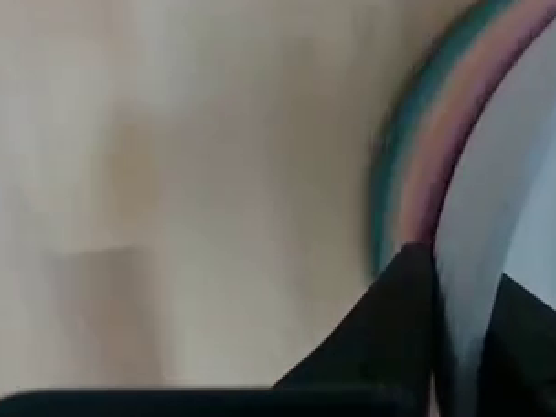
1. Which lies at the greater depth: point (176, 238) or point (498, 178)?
point (176, 238)
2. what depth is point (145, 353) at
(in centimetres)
22.8 centimetres
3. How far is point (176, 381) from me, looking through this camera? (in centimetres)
23.2 centimetres
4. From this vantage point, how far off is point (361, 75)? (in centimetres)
21.4 centimetres
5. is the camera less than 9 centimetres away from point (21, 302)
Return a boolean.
false
